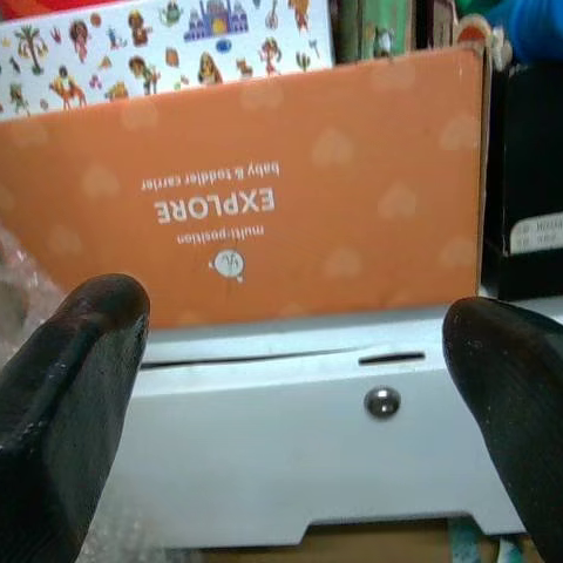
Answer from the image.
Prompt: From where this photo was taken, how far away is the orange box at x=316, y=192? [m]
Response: 0.248

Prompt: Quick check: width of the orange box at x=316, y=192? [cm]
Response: 13.1

